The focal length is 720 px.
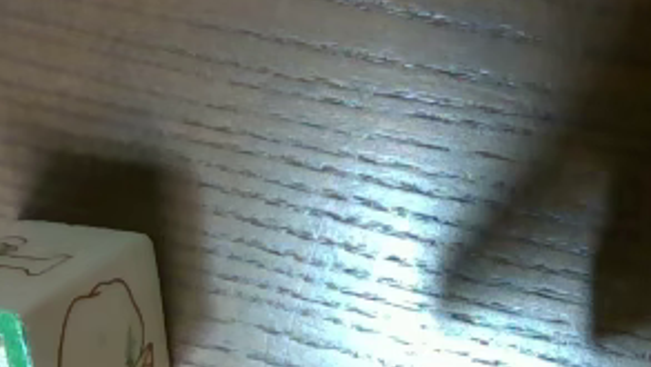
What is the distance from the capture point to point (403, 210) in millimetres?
109

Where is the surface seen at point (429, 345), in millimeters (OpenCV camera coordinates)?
(17, 26, 114)

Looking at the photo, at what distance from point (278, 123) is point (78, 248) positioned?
1.57 inches

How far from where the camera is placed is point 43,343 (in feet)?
0.35

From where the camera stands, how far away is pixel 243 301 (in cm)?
12.6

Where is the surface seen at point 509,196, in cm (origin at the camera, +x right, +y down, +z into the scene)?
(2.7, 0.2, 10.1)

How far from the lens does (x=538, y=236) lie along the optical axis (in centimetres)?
10.1

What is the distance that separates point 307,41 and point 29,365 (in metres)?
0.06

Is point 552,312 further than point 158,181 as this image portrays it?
No

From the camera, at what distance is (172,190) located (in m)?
0.12

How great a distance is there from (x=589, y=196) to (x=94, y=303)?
76 millimetres

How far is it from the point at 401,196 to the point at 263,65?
0.03 m

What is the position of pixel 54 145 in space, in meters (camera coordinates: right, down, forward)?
(-0.045, -0.006, 0.131)

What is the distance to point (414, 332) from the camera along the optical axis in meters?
0.11

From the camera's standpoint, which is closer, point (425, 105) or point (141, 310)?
point (425, 105)

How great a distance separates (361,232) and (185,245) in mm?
32

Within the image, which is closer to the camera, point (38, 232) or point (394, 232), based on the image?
point (394, 232)

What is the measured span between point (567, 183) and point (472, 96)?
0.059 feet

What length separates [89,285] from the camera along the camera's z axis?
116 millimetres

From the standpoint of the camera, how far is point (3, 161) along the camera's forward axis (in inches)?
5.39

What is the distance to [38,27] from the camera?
12.5 centimetres
